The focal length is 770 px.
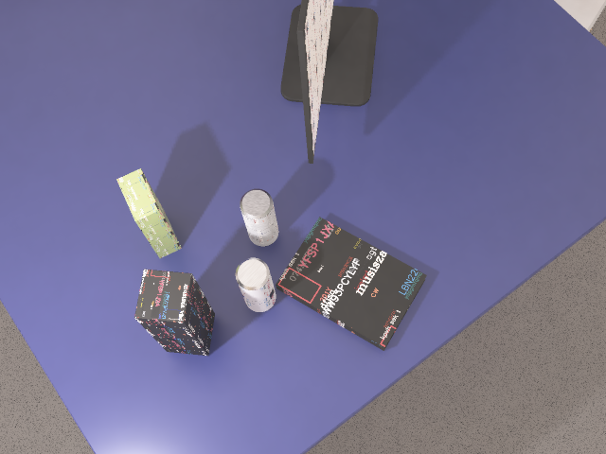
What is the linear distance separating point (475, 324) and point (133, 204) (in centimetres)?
118.4

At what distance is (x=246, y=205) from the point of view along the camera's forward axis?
1222mm

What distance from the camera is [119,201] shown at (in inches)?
54.45

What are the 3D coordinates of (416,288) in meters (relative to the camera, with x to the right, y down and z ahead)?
(0.187, 0.103, 1.273)

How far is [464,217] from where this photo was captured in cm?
134.2

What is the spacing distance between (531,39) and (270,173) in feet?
1.86

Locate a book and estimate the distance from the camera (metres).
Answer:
(351, 283), 1.281 metres

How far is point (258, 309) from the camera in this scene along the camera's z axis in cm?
127.5

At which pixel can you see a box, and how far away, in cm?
[175, 312], 107.3 cm

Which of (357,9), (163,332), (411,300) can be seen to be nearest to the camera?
(163,332)

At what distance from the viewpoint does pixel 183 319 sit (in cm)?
106.9

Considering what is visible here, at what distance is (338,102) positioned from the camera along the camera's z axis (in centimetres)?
142.8

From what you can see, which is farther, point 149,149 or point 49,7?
point 49,7

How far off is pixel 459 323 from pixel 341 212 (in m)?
0.28

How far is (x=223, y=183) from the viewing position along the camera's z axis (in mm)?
1388

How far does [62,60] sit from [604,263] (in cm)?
150.2

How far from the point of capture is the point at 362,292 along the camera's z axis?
127.4 cm

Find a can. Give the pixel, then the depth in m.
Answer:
[259, 217], 1.217 m

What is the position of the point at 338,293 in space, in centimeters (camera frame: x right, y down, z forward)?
(5.9, 11.1, 127.6)

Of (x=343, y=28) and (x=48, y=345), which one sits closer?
(x=48, y=345)
